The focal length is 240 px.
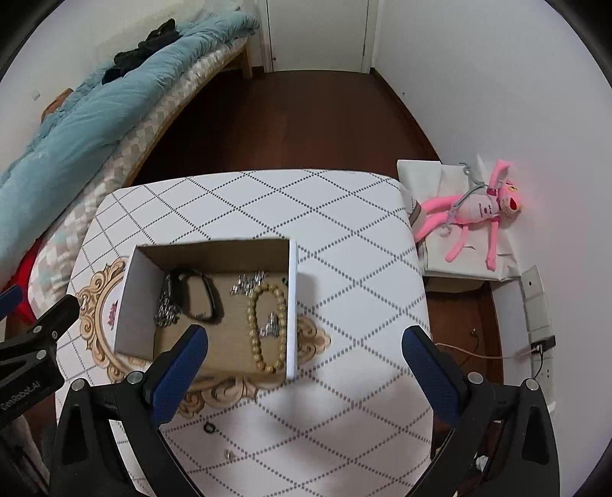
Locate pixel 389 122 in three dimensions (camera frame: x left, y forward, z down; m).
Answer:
(-0.499, 1.153, -0.809)

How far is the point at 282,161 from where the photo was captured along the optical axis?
98.0cm

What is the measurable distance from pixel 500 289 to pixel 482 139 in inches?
20.13

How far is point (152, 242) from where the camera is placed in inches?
11.44

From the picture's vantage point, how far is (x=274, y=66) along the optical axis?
4.973 ft

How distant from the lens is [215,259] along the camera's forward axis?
0.24 meters

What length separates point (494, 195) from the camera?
1.607ft

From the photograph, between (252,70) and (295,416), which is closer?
(295,416)

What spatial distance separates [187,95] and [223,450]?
3.287 feet

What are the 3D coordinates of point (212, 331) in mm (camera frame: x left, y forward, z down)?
(100, 237, 78)

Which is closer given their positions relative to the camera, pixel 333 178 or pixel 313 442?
pixel 313 442

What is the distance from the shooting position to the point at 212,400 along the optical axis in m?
0.20

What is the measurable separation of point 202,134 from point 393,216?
1.24m

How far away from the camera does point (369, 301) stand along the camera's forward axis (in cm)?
25.2

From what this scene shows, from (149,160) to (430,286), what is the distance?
1.45 metres

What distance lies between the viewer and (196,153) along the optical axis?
1032mm

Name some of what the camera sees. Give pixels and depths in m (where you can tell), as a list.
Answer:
- small black ring [209, 428]
- open white cardboard box [293, 306]: 0.180 m
- pink plush toy [478, 210]: 0.528 m
- black watch [199, 296]: 0.253 m
- blue duvet [88, 115]
- beige bead bracelet [264, 329]

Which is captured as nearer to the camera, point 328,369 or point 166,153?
point 328,369
